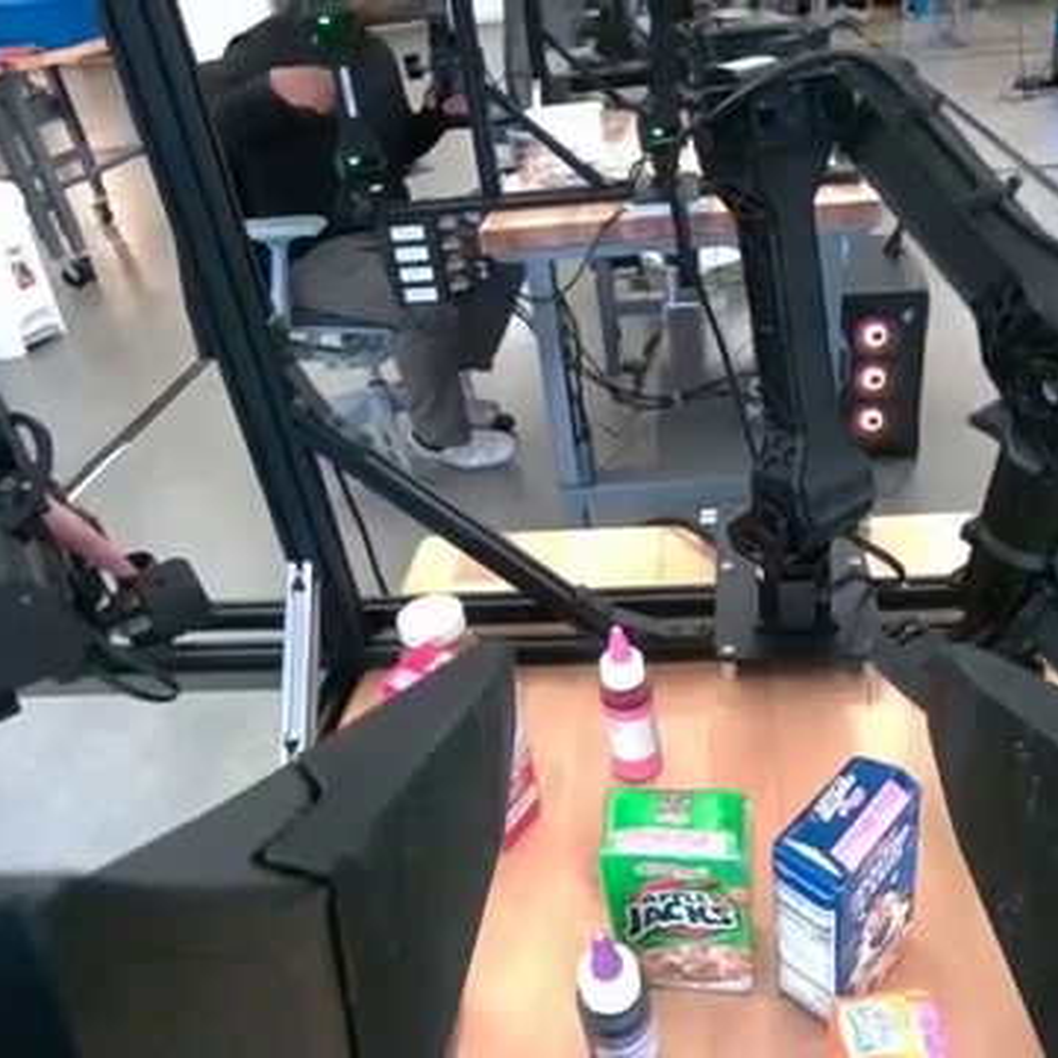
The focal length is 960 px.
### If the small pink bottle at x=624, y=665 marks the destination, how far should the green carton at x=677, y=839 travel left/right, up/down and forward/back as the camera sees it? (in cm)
left 2.8 cm, up 6.1 cm and forward 14.7 cm

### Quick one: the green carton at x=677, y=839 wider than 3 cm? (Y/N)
Y

